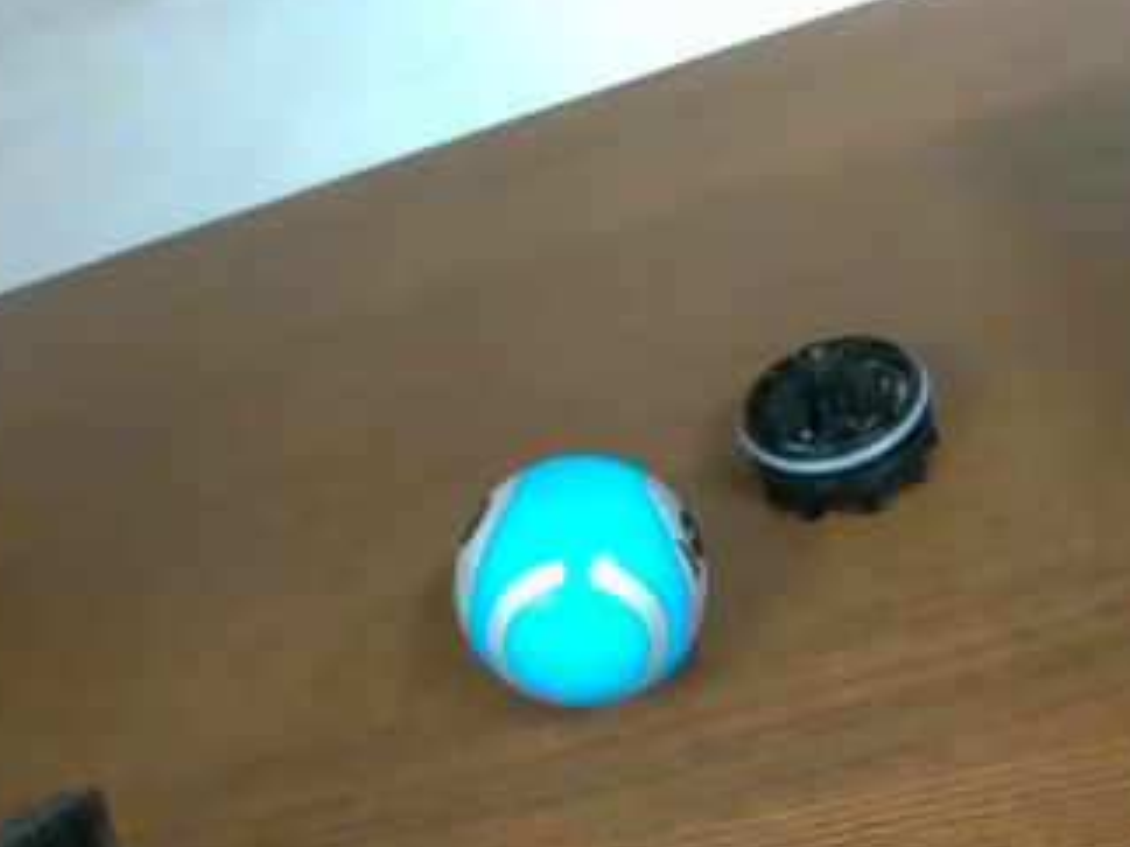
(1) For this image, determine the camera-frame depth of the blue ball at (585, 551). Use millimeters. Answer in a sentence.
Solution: Looking through the camera, the blue ball at (585, 551) is about 251 millimeters away.
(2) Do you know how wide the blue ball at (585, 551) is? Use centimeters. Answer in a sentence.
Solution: To fit around the blue ball at (585, 551), the fingers should spread 5.7 centimeters.
